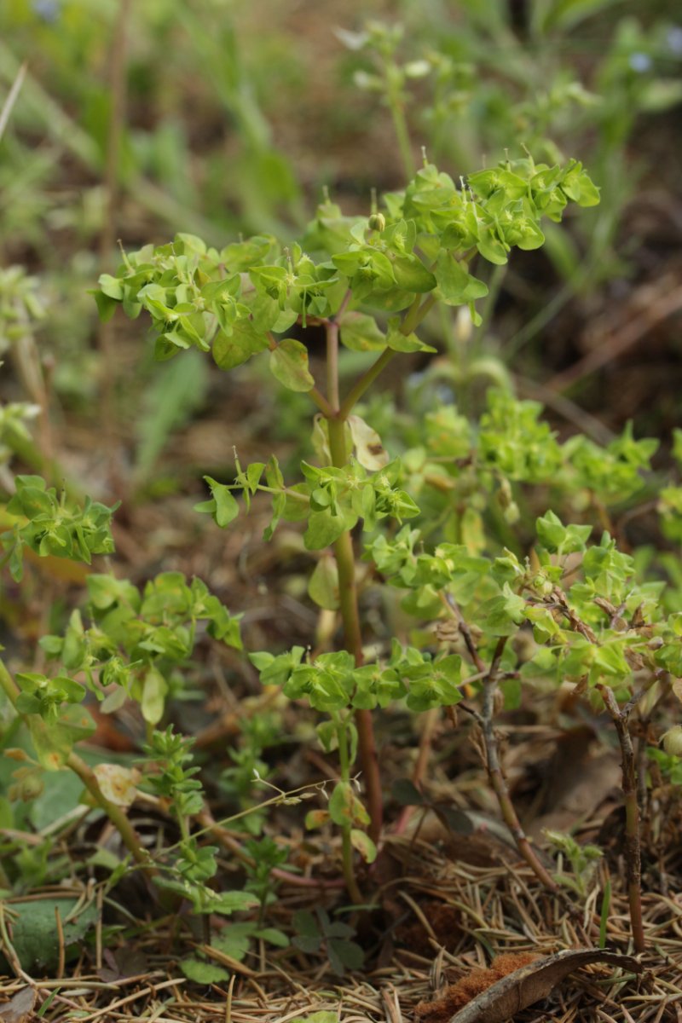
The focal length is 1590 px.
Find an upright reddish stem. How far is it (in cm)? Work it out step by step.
Position in the image: (350, 603)
Edge pixels: (331, 320), (375, 840)
Size in the image = sqrt((375 - 331)^2 + (840 - 320)^2) = 522 px
True size ≈ 11.3 cm
Distance = focal length * true size / size in the image = 1590 * 11.3 / 522 = 34.4 cm
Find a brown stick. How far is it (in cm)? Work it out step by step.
Position in the image: (499, 776)
Edge pixels: (499, 638), (550, 890)
Size in the image = sqrt((550 - 499)^2 + (890 - 638)^2) = 257 px
True size ≈ 5.4 cm
Distance = focal length * true size / size in the image = 1590 * 5.4 / 257 = 33.4 cm
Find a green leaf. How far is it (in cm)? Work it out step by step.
Position in the image: (153, 696)
Edge pixels: (153, 723), (154, 668)
Size in the image = sqrt((154 - 153)^2 + (723 - 668)^2) = 55 px
True size ≈ 1.2 cm
Distance = focal length * true size / size in the image = 1590 * 1.2 / 55 = 34.7 cm
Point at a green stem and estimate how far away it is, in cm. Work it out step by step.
Position in the image: (345, 827)
Edge pixels: (339, 718), (355, 902)
Size in the image = sqrt((355 - 339)^2 + (902 - 718)^2) = 185 px
True size ≈ 4.0 cm
Distance = focal length * true size / size in the image = 1590 * 4.0 / 185 = 34.4 cm
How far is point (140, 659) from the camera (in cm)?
33.9
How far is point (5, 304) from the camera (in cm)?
41.4
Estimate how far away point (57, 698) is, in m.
0.326
